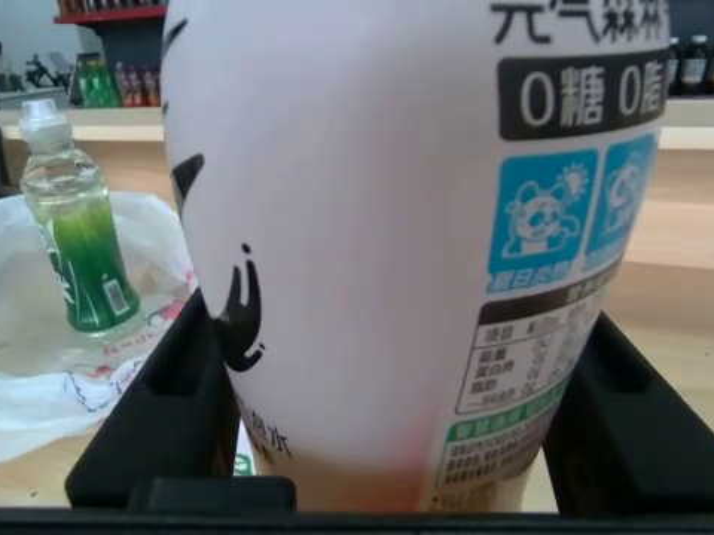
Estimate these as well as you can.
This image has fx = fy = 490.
Operator: Check which of the spot at pixel (429, 202) and the spot at pixel (601, 500) is farther from the camera.
Robot: the spot at pixel (601, 500)
Operator: Depth to the spot at pixel (408, 330), please.
Robot: ~6.1 cm
Operator: quick q: the spot at pixel (448, 366) farther from cam than the spot at pixel (61, 352)? Return a boolean.
Robot: false
Operator: What distance is the spot at pixel (478, 375) from the camera at?
Robot: ~6.7 cm
